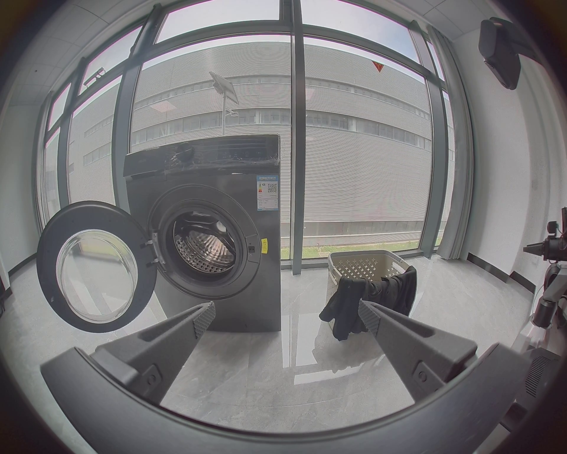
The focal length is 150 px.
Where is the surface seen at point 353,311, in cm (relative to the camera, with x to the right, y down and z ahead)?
(26.3, 31.2, 49.2)

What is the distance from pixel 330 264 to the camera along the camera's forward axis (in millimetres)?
647

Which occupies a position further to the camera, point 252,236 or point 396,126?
point 396,126

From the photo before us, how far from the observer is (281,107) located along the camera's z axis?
92.8cm

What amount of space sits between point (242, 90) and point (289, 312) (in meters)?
1.511

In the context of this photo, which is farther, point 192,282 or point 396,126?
point 396,126

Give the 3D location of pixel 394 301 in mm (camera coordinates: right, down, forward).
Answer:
(439, 291, 483)

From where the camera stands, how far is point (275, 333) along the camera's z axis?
25.70 inches

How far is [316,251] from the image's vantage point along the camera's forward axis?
1.274 meters

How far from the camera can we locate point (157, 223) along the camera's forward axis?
460mm

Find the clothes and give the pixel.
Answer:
(369, 298)

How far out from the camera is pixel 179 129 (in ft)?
2.969

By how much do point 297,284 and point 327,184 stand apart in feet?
2.524

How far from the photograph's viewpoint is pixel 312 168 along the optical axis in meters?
1.074

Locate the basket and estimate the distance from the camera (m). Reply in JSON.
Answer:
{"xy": [363, 266], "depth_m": 0.767}

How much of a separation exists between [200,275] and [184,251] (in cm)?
11.4

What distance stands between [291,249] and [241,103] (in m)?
1.146

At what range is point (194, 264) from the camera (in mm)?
562

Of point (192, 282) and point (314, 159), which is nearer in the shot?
point (192, 282)
